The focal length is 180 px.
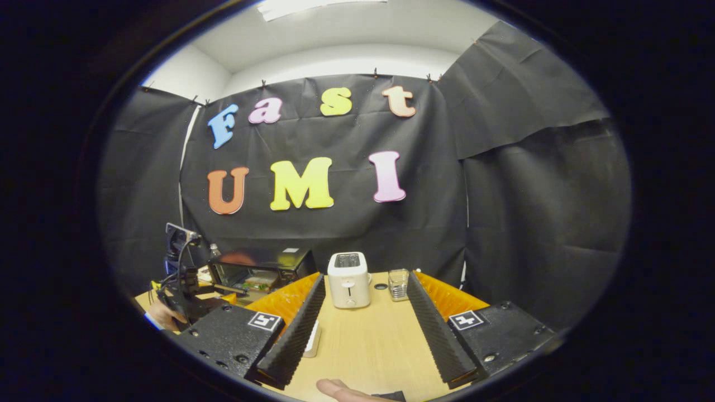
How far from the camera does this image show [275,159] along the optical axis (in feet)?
2.954

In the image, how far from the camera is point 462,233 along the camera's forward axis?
902 millimetres

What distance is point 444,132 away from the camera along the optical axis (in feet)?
2.956

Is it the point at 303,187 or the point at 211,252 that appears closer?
the point at 211,252

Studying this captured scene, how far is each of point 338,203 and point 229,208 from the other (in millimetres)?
656

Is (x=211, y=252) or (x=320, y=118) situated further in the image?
(x=320, y=118)

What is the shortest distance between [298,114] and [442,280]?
1432mm

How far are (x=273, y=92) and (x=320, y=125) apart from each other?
0.506 meters

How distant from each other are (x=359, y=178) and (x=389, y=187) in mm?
163

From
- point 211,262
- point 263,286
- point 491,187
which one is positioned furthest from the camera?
point 491,187

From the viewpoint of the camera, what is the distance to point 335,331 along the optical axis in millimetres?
387

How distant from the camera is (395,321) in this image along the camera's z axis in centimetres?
43.2

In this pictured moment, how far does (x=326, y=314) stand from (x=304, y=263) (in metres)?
0.213

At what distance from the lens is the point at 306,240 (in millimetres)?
897

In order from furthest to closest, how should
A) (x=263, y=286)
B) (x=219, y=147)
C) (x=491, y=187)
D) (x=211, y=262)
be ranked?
(x=219, y=147), (x=491, y=187), (x=263, y=286), (x=211, y=262)

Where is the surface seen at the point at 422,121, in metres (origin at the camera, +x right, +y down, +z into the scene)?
(0.370, -0.553, 0.898)

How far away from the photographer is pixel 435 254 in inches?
35.94

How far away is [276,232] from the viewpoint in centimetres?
88.3

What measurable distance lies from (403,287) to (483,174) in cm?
68.4

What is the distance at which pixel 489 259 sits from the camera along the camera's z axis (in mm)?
668

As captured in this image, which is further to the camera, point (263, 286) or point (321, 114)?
point (321, 114)

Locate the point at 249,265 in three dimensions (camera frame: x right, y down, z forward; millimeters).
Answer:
(-349, 220, 466)

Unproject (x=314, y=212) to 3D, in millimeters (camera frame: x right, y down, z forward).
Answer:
(-230, 44, 907)
